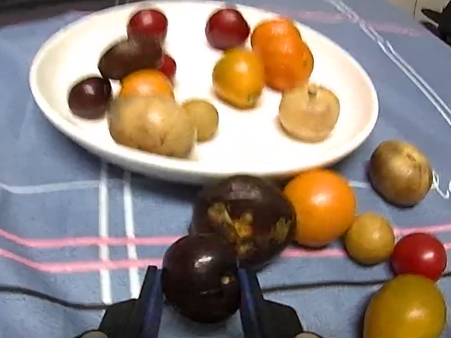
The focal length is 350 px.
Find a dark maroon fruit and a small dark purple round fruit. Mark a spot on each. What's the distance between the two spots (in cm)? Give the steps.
Dark maroon fruit: pixel (225, 28), depth ≈ 28.5 cm
Small dark purple round fruit: pixel (200, 286), depth ≈ 10.9 cm
Difference in the image plane ≈ 17.4 cm
Depth difference = 28.5 - 10.9 = 17.6 cm
Straight-line distance = √(difference in the image plane² + depth difference²) = √(17.4² + 17.6²) = 24.7 cm
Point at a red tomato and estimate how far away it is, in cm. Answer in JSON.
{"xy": [420, 252], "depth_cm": 14.9}
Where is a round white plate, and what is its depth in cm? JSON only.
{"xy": [250, 143], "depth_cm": 21.8}
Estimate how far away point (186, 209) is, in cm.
18.3
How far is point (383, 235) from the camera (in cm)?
15.9
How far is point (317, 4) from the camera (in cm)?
42.5
